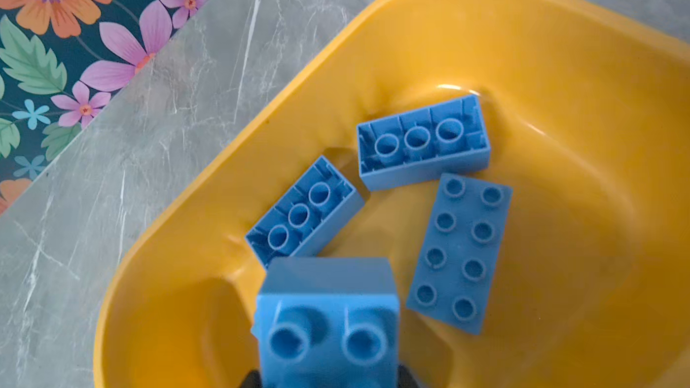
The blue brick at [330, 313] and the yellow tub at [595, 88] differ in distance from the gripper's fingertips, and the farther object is the yellow tub.
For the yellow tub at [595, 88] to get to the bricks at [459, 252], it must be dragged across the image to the left.
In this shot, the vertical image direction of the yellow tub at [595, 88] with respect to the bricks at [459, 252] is up.
